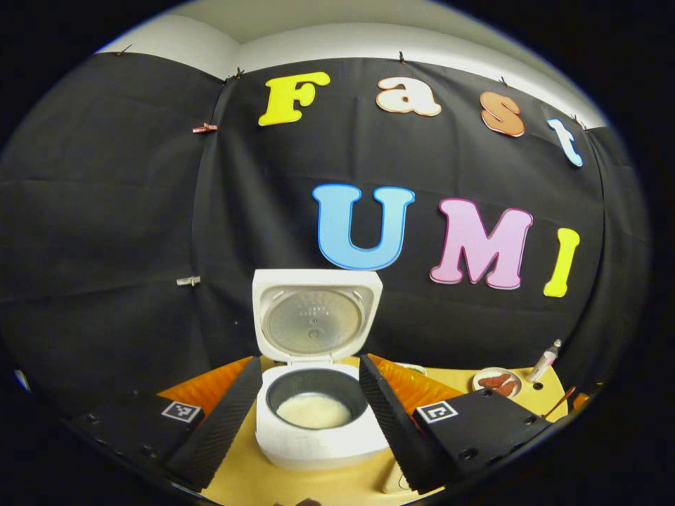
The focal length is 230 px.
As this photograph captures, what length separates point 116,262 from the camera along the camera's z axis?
1.475 ft

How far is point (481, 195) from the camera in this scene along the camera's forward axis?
60.7 cm

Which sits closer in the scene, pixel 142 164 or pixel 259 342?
pixel 259 342

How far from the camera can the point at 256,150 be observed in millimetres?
764

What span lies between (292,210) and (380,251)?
1.140 ft

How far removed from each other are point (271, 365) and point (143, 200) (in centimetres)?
77.6

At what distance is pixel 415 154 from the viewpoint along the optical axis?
649mm

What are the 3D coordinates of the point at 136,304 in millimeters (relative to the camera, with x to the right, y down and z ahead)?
(-678, 200, 520)

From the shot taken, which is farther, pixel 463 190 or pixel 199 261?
pixel 199 261

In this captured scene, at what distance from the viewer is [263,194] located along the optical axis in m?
0.778

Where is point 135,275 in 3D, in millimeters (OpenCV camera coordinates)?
(-671, 83, 523)

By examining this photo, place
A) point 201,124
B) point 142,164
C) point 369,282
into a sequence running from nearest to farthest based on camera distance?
point 369,282 → point 142,164 → point 201,124

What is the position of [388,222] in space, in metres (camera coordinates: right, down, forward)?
(0.163, -0.110, 0.695)

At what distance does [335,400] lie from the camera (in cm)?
43.0

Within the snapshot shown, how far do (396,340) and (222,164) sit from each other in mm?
1021

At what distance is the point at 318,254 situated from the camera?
0.758 m

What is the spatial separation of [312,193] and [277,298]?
19.13 inches

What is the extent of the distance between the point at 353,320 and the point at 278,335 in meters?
0.157

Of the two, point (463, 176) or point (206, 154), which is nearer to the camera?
point (463, 176)

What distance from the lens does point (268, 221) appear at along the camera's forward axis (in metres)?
0.778

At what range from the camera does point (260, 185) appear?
0.777m

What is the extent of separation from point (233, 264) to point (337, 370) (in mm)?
607

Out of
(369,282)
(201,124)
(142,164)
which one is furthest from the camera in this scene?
(201,124)
